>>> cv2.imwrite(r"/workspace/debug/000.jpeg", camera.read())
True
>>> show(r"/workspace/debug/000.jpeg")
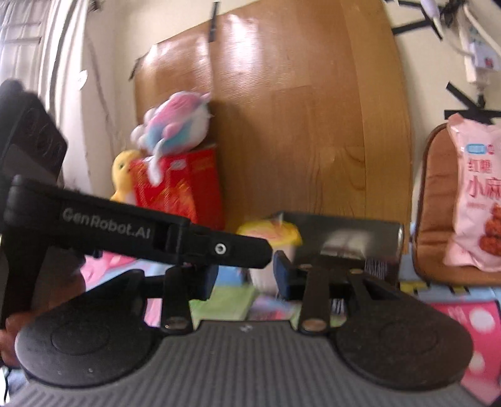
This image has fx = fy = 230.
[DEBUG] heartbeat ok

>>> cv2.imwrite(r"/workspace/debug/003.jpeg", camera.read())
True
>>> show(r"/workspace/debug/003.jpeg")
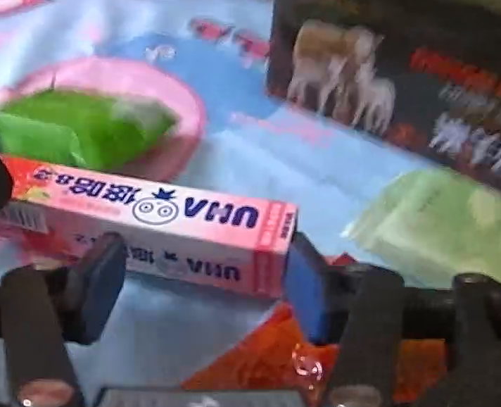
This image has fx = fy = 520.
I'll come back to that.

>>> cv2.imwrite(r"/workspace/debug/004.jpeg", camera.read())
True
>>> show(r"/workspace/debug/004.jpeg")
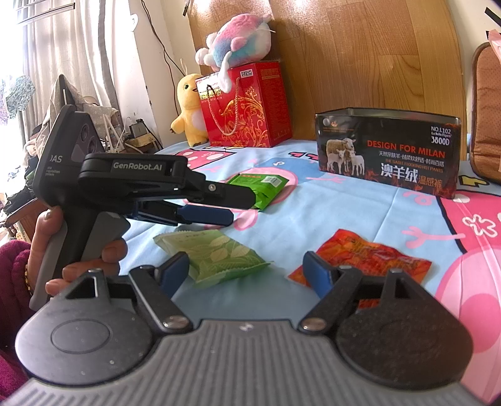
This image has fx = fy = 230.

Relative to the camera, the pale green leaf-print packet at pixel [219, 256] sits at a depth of 6 inches.
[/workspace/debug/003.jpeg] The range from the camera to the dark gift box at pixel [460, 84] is 8 inches.
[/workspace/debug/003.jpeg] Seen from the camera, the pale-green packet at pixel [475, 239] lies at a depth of 7 inches.
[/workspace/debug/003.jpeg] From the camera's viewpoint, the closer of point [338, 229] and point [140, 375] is point [140, 375].
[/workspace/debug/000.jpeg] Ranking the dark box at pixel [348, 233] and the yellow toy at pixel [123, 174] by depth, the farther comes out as the yellow toy.
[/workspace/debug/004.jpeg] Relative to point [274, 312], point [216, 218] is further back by 4 inches.
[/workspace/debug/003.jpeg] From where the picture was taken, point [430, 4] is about 8 inches away.
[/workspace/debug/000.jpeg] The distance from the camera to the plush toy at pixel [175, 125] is 16 inches.
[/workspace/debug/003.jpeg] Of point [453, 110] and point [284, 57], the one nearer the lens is point [453, 110].
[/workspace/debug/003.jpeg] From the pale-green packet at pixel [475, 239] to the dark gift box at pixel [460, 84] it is 3 inches.
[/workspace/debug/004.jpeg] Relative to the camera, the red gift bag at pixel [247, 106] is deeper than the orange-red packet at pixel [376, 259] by 14 inches.
